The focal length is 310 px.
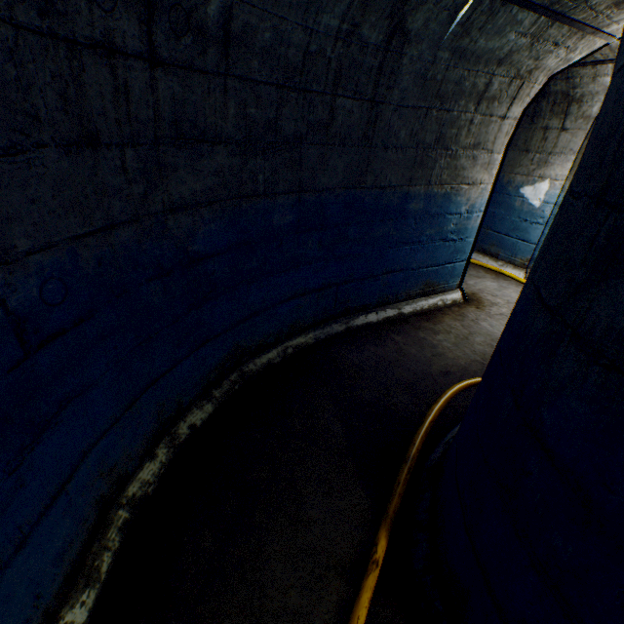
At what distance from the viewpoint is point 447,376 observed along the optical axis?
3115 mm

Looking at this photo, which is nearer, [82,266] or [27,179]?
[27,179]

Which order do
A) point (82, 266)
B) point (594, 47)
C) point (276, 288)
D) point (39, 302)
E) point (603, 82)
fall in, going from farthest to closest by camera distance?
point (603, 82) → point (594, 47) → point (276, 288) → point (82, 266) → point (39, 302)

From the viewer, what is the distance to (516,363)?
3.83ft

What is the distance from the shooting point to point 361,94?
2473mm

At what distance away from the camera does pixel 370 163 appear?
112 inches

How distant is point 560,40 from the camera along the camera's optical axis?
280 cm

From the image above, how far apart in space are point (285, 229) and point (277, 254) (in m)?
0.22

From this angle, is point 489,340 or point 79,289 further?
point 489,340

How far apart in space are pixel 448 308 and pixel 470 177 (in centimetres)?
169

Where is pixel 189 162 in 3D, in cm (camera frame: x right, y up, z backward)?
(-69, 85, -177)

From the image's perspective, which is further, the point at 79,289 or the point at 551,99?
the point at 551,99

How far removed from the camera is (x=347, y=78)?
2324 millimetres

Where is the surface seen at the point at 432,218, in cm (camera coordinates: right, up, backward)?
(139, 107, -360)

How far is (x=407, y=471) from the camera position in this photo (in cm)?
214

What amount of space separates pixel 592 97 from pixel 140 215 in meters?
5.77

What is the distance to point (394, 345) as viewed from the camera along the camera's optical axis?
3514 millimetres

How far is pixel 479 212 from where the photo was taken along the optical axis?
3.93 meters

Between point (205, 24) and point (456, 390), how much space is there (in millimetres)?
3130

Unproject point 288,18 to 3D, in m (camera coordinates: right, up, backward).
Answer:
(-0.14, 1.71, -1.81)

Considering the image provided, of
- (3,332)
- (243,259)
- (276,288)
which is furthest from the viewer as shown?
(276,288)

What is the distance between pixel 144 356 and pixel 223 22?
1.84m

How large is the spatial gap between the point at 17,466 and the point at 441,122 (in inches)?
150
